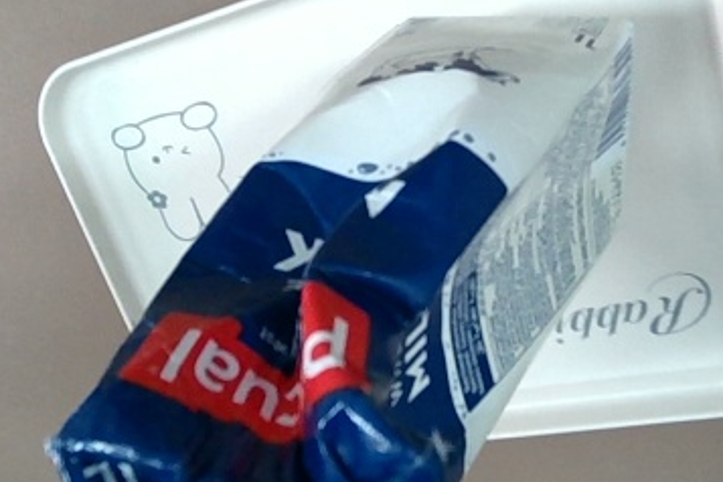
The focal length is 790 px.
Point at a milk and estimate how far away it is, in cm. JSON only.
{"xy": [387, 325], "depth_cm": 12.0}
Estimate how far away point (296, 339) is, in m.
0.122
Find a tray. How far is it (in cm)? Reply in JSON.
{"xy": [671, 102], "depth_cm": 29.5}
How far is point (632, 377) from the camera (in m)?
0.340
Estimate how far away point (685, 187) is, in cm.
30.4
